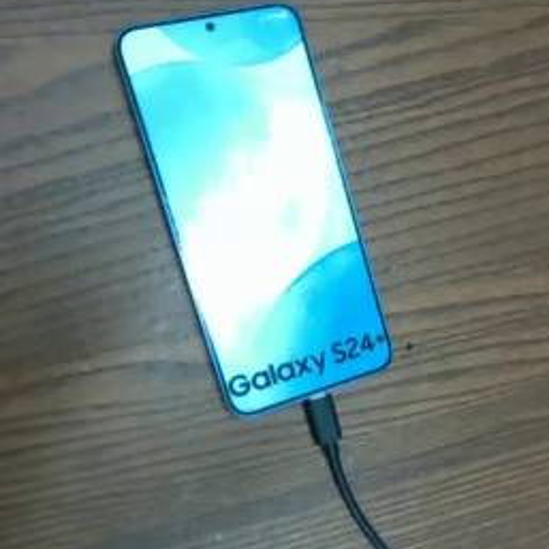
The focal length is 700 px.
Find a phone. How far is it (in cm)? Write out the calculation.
Location: (221, 80)
Edge pixels: (202, 16), (314, 393)
Span in the image = sqrt((314 - 202)^2 + (393 - 16)^2) = 393 px
True span: about 15.6 cm
Distance from the camera = focal length * true span / span in the image = 700 * 15.6 / 393 = 27.8 cm
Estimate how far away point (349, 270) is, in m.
0.297
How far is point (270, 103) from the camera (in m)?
0.281
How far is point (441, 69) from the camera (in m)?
0.316
